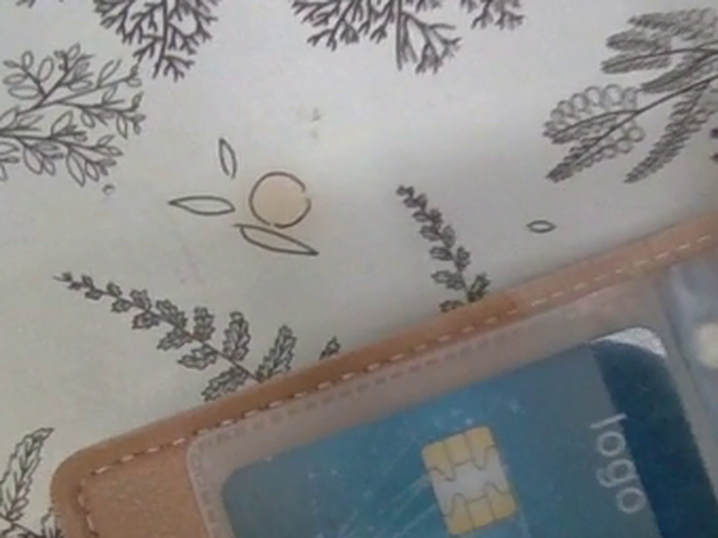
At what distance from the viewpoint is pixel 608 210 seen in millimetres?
105

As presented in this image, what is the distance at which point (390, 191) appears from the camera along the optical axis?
4.21 inches

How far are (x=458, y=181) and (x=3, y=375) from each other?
0.061 m

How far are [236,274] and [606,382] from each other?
49 mm

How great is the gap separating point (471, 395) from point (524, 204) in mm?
26

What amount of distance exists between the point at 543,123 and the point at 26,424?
0.075 m

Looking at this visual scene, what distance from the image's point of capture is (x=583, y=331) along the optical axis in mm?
103

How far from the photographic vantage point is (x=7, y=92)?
110mm

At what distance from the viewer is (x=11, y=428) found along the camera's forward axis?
10.6 cm

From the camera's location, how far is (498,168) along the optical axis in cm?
10.7

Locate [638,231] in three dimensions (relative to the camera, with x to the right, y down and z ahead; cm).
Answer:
(3.7, -0.5, 10.5)

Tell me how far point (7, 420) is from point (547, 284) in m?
0.069

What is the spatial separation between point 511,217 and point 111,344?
2.08 inches

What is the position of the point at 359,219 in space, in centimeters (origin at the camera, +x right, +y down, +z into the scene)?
(0.0, -0.6, 10.7)

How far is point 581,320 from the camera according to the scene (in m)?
0.103

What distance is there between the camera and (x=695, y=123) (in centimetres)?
10.6

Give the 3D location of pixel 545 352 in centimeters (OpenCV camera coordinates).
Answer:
(2.4, 1.1, 10.3)

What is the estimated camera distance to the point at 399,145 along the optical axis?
0.108 m
